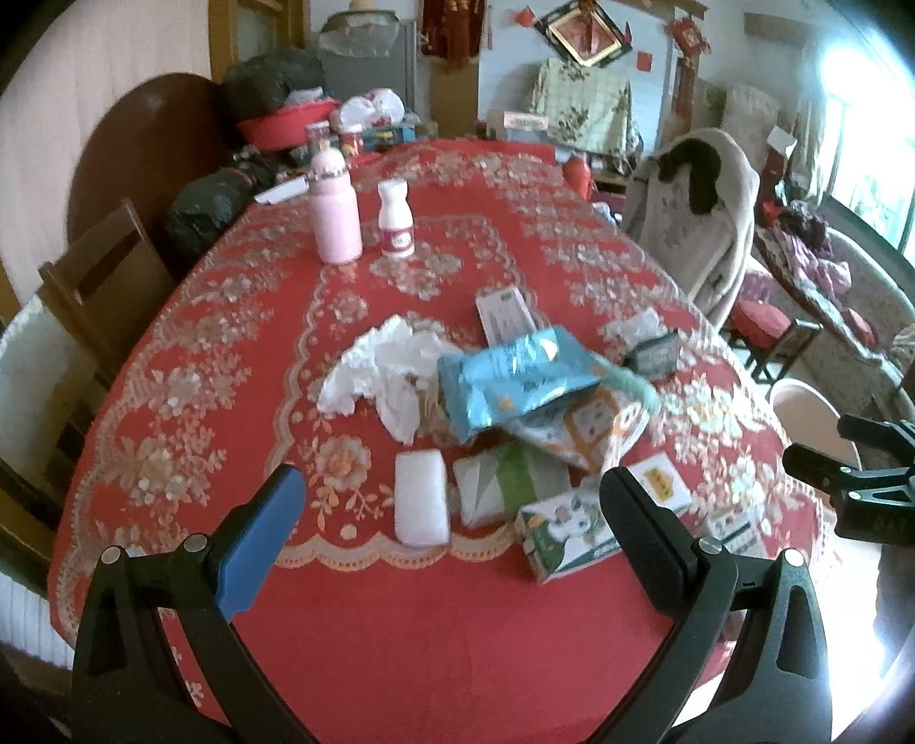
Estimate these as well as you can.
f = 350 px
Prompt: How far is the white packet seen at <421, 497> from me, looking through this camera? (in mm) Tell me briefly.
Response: The range from the camera to the white packet seen at <421, 497> is 205 millimetres.

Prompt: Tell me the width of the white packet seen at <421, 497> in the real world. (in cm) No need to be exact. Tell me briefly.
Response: The real-world width of the white packet seen at <421, 497> is close to 3 centimetres.

